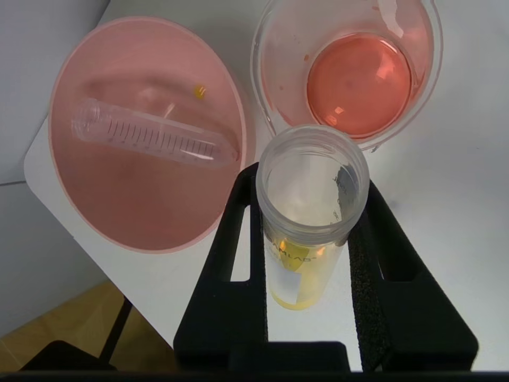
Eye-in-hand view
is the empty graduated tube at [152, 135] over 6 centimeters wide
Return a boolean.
false

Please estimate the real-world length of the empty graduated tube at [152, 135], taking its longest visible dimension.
Along its longest axis, the empty graduated tube at [152, 135] measures 11.6 centimeters.

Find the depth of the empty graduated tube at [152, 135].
The camera is separated from the empty graduated tube at [152, 135] by 24.9 centimeters.

